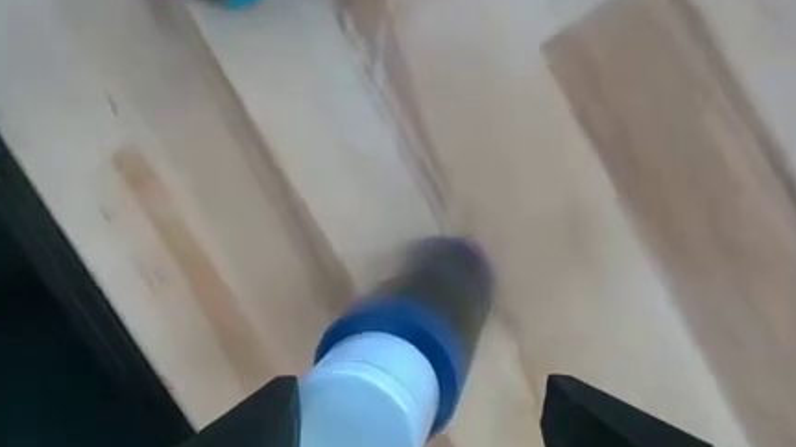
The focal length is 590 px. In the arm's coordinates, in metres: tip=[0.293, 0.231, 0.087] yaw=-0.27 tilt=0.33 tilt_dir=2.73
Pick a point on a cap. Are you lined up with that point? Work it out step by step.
Cap: at (366, 410)
Spot straight below the gripper: (435, 384)
Gap right in the picture ≈ -0.011 m
Gap up in the picture ≈ -0.002 m
Picture right, in the arm's axes = (cos(yaw), sin(yaw)) = (cos(-0.27), sin(-0.27)) = (0.964, -0.267)
Picture up, in the arm's axes = (-sin(yaw), cos(yaw)) = (0.267, 0.964)
Move = gap right × picture right + gap up × picture up = -0.011 × (0.964, -0.267) + (-0.002) × (0.267, 0.964) = (-0.011, 0.001) m
New position = tip + move = (0.293, 0.231) + (-0.011, 0.001) = (0.282, 0.232) m
Distance to move = √((-0.011)² + 0.001²) = 0.011 m
Lined up (within 0.02 m)? 0.011 < 0.02, so yes
